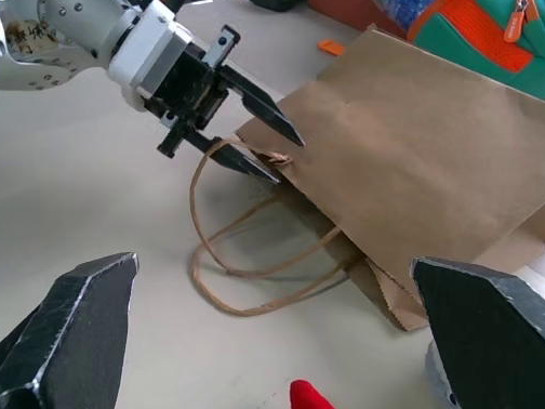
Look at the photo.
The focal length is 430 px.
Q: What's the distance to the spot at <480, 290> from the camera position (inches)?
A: 3.2
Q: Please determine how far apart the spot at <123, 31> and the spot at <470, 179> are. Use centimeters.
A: 23.9
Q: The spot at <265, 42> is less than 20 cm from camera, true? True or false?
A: False.
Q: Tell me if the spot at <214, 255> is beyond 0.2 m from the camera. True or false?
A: True.
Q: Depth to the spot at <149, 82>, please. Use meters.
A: 0.271
